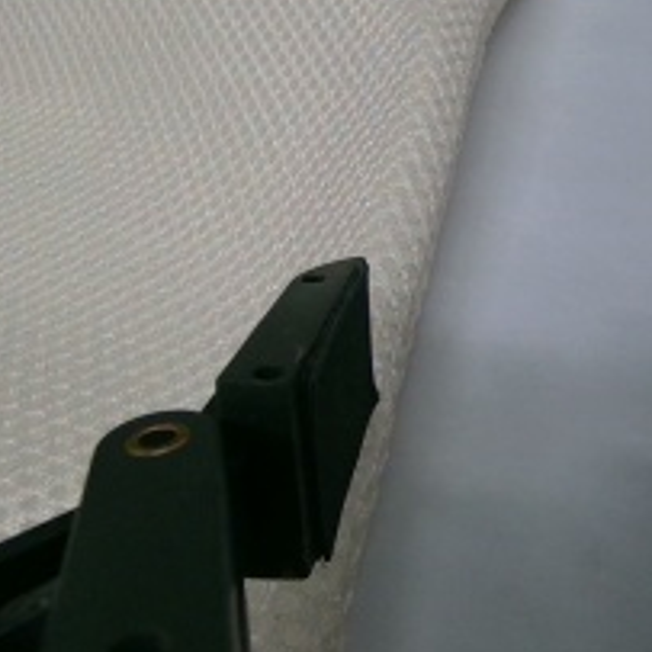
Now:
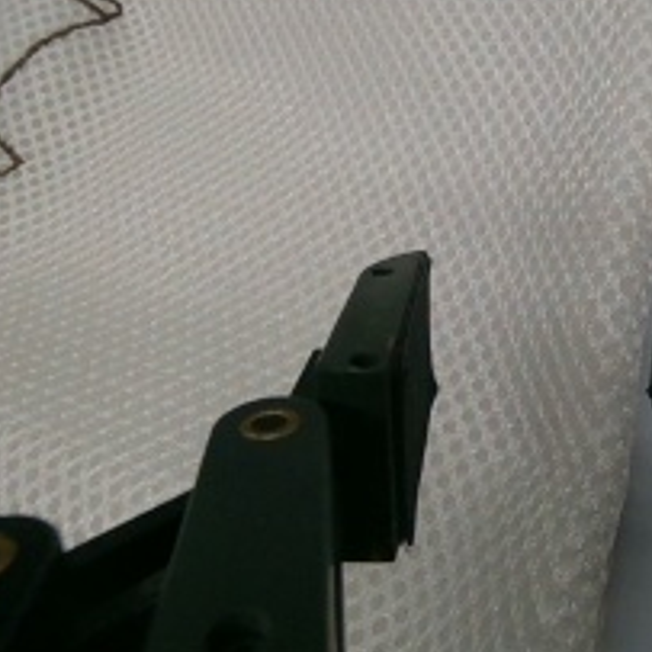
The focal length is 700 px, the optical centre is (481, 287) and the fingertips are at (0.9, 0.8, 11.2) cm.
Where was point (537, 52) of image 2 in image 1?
[328, 74]
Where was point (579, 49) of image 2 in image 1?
[365, 69]
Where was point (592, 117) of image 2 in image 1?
[377, 126]
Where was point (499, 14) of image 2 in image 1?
[295, 42]
